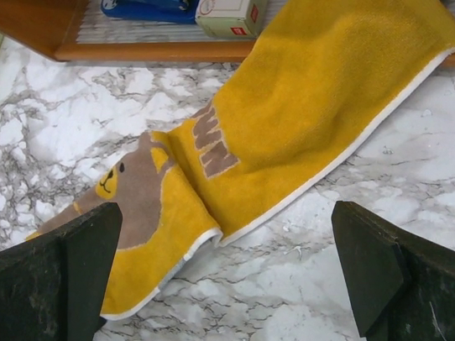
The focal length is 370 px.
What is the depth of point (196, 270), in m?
0.33
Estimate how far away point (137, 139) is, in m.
0.40
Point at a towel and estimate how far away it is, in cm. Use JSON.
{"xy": [360, 34], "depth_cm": 23.6}
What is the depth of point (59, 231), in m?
0.11
